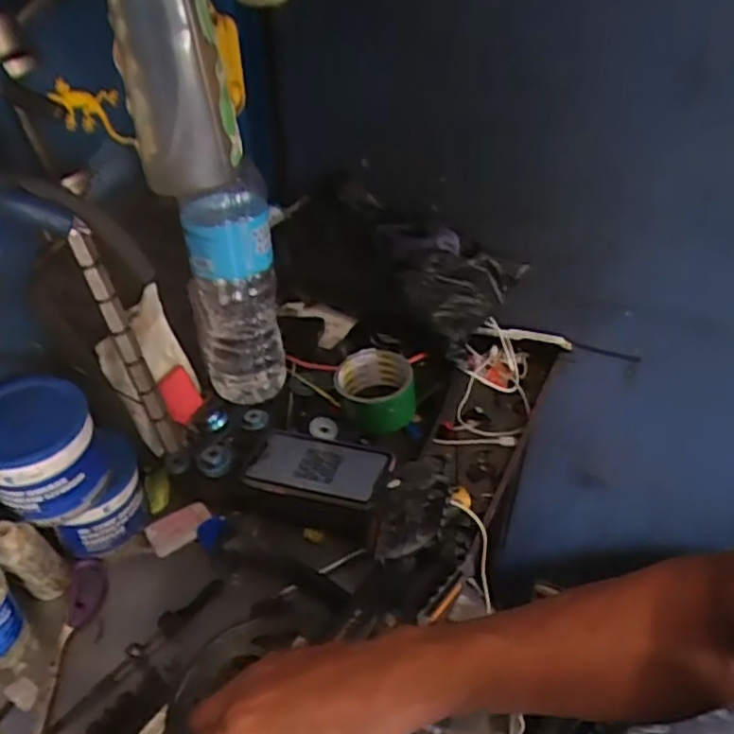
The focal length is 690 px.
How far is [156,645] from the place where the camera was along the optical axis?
0.64 metres

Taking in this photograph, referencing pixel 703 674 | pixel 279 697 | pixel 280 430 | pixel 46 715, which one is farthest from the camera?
pixel 280 430

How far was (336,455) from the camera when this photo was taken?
28.90 inches

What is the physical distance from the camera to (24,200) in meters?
0.51

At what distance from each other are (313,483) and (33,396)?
27.3 cm

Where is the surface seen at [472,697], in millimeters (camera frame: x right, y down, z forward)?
(58, 180, 376)

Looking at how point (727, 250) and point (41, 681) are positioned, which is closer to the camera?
point (41, 681)

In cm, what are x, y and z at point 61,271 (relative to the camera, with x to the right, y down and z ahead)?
(-28.0, -8.7, 63.1)

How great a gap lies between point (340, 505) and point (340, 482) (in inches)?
0.88

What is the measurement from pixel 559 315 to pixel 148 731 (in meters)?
0.67

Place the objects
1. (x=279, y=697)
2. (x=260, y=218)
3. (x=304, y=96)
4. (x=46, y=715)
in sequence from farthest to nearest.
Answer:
(x=304, y=96)
(x=260, y=218)
(x=46, y=715)
(x=279, y=697)

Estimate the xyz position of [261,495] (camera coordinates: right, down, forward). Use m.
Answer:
(-0.110, 0.133, 0.717)

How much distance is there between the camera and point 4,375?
624 mm

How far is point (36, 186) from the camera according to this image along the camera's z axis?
1.681 feet

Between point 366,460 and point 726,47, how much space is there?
1.634ft

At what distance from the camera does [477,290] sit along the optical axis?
85.4 centimetres

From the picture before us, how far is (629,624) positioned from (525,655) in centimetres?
6.8

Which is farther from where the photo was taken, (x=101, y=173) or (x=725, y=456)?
(x=725, y=456)

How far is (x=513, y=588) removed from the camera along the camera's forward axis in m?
1.28

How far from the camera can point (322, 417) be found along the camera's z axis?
2.521ft

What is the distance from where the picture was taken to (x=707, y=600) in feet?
1.33

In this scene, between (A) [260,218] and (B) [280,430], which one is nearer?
(A) [260,218]

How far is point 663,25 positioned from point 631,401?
541 mm
